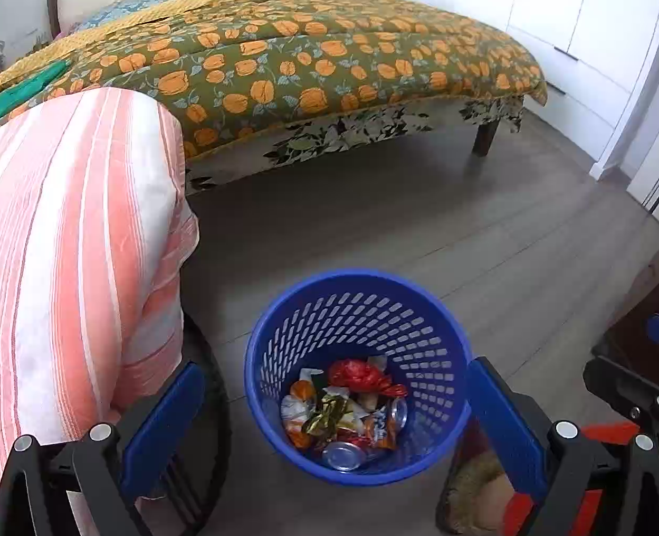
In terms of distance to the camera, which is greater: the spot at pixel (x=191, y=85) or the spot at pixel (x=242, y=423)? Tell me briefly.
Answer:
The more distant is the spot at pixel (x=242, y=423).
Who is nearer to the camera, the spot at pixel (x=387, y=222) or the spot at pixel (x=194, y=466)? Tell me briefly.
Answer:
Looks like the spot at pixel (x=194, y=466).
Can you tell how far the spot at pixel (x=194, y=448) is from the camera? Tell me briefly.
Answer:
Looks like 48.0 centimetres.
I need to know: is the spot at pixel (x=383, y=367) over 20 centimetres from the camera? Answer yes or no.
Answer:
Yes
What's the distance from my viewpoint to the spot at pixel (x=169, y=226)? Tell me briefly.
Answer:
I'd say 17.0 centimetres.
